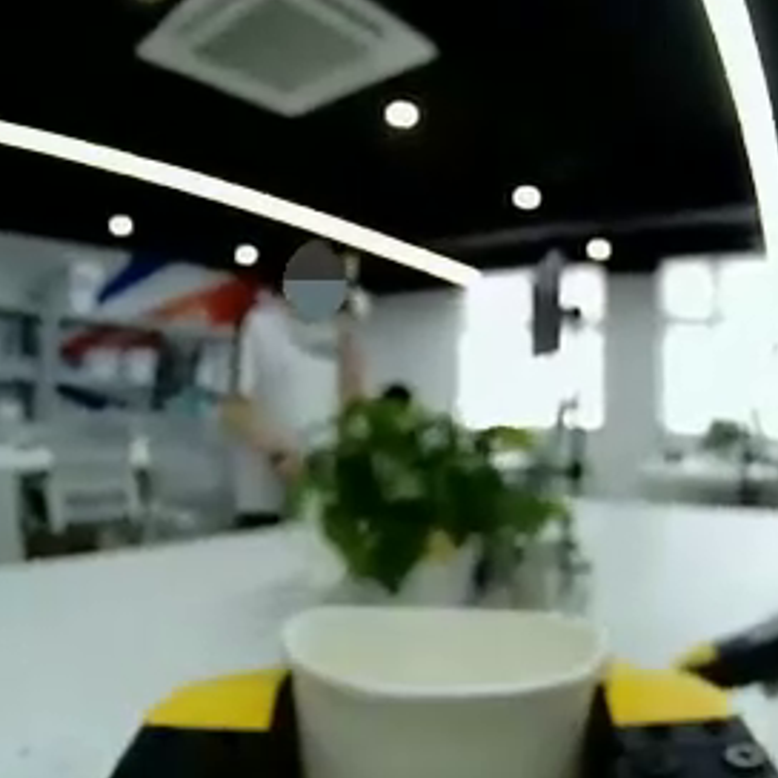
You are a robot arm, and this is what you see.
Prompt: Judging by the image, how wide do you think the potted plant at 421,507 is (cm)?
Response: 29.7 centimeters

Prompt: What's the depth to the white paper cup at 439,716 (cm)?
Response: 7.8 centimeters

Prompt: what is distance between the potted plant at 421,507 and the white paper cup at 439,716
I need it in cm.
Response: 67.3 centimeters

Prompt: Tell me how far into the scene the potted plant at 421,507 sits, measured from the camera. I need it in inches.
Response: 29.4 inches

